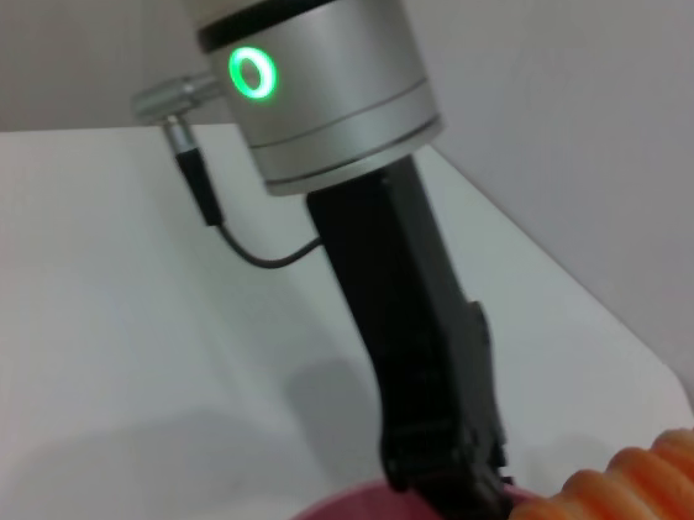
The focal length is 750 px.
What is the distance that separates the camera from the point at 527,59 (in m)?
0.56

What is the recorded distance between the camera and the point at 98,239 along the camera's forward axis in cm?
46.7

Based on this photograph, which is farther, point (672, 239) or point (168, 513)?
point (672, 239)

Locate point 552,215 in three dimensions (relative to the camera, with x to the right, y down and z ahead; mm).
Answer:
(158, -34, 576)

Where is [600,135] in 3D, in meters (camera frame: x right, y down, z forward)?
(0.178, -0.088, 0.527)

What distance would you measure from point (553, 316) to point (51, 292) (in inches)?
12.41

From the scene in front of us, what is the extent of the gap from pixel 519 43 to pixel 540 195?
0.12m

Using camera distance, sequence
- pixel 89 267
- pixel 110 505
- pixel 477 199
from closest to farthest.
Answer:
pixel 110 505 < pixel 89 267 < pixel 477 199

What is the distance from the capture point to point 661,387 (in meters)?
0.47

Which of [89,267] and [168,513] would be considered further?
[89,267]

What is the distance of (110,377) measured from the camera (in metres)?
0.38

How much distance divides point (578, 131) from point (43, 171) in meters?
0.38

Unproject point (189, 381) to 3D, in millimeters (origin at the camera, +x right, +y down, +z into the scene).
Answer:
(-81, 62, 387)

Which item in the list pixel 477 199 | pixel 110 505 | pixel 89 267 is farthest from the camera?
pixel 477 199

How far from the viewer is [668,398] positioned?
0.46m

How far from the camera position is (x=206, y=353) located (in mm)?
405

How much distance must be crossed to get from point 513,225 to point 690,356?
16.8 centimetres

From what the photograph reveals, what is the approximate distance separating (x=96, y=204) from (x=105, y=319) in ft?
0.37

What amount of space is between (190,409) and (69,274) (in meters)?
0.12

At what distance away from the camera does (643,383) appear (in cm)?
46.4

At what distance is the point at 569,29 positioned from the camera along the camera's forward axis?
52.9 cm

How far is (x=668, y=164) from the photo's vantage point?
19.32 inches
